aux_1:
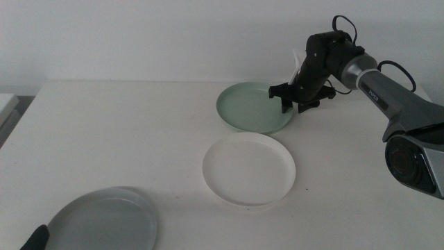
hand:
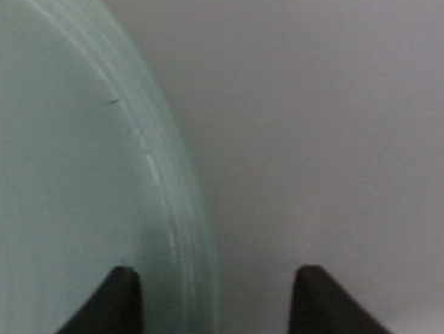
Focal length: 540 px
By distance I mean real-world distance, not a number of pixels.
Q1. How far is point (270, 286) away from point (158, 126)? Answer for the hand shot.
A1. 1.7 in

